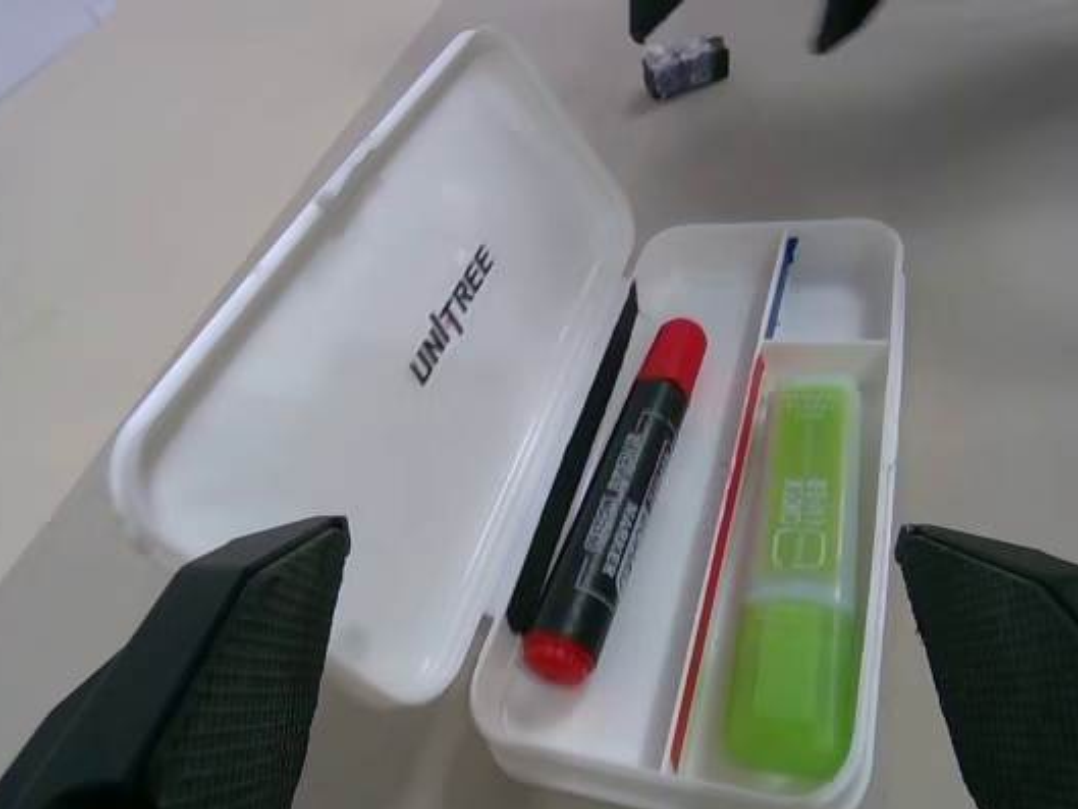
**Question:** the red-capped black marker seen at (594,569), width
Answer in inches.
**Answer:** about 0.7 inches

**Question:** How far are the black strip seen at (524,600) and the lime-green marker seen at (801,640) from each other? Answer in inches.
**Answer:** about 2.9 inches

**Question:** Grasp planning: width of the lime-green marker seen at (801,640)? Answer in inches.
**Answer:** about 1.0 inches

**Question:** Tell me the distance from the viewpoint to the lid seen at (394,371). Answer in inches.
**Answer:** about 7.5 inches

